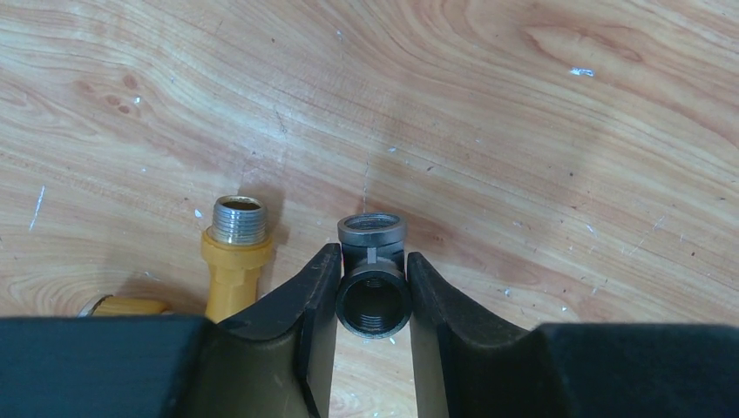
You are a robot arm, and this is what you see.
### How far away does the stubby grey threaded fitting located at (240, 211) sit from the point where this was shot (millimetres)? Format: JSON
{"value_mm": 142}

